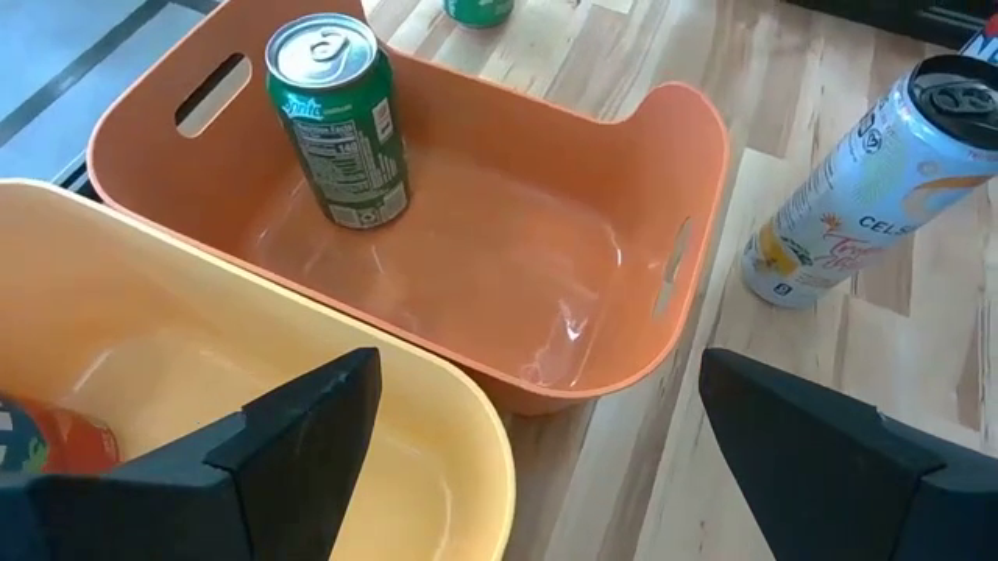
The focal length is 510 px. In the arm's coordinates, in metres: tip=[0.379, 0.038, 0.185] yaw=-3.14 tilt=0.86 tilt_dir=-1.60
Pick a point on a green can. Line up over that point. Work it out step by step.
Green can: at (328, 61)
Spot straight below the gripper: (511, 490)
Offset right in the picture ≈ -0.095 m
Offset up in the picture ≈ 0.181 m
Picture right, in the arm's axes = (cos(yaw), sin(yaw)) = (cos(-3.14), sin(-3.14)) = (-1.000, -0.002)
Picture up, in the arm's axes = (-sin(yaw), cos(yaw)) = (0.002, -1.000)
Move = offset right · picture right + offset up · picture up = -0.095 · (-1.000, -0.002) + 0.181 · (0.002, -1.000) = (0.095, -0.181) m
New position = tip + move = (0.379, 0.038) + (0.095, -0.181) = (0.474, -0.143) m
Distance to move = √(0.095² + (-0.181)²) = 0.204 m
Lined up before moving (within 0.02 m)? 0.204 ≥ 0.02, so no
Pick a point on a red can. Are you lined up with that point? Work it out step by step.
Red can: at (56, 441)
Spot straight below the gripper: (511, 490)
Offset right in the picture ≈ -0.205 m
Offset up in the picture ≈ 0.010 m
Picture right, in the arm's axes = (cos(yaw), sin(yaw)) = (cos(-3.14), sin(-3.14)) = (-1.000, -0.002)
Picture up, in the arm's axes = (-sin(yaw), cos(yaw)) = (0.002, -1.000)
Move = offset right · picture right + offset up · picture up = -0.205 · (-1.000, -0.002) + 0.010 · (0.002, -1.000) = (0.205, -0.010) m
New position = tip + move = (0.379, 0.038) + (0.205, -0.010) = (0.584, 0.028) m
Distance to move = √(0.205² + (-0.010)²) = 0.205 m
Lined up (within 0.02 m)? 0.205 ≥ 0.02, so no
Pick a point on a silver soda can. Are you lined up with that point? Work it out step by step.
Silver soda can: at (913, 158)
Spot straight below the gripper: (511, 490)
Offset right in the picture ≈ 0.167 m
Offset up in the picture ≈ 0.116 m
Picture right, in the arm's axes = (cos(yaw), sin(yaw)) = (cos(-3.14), sin(-3.14)) = (-1.000, -0.002)
Picture up, in the arm's axes = (-sin(yaw), cos(yaw)) = (0.002, -1.000)
Move = offset right · picture right + offset up · picture up = 0.167 · (-1.000, -0.002) + 0.116 · (0.002, -1.000) = (-0.167, -0.116) m
New position = tip + move = (0.379, 0.038) + (-0.167, -0.116) = (0.212, -0.078) m
Distance to move = √((-0.167)² + (-0.116)²) = 0.203 m
Lined up (within 0.02 m)? 0.203 ≥ 0.02, so no
